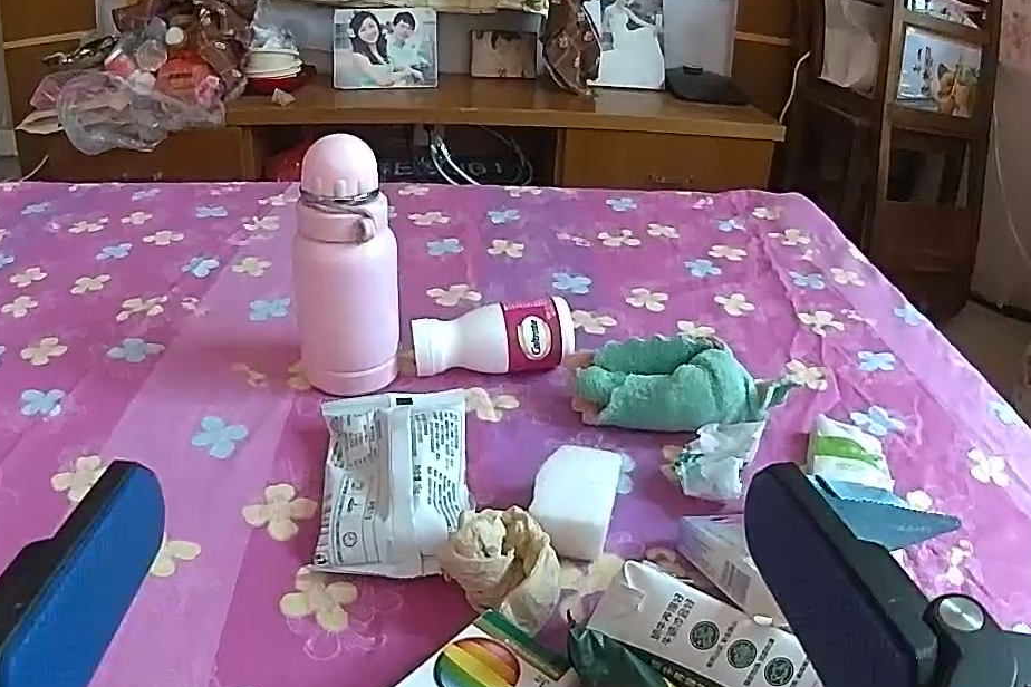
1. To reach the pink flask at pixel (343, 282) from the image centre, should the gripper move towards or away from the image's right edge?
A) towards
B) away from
B)
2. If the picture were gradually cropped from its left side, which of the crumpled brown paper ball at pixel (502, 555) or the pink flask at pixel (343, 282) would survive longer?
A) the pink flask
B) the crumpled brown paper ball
B)
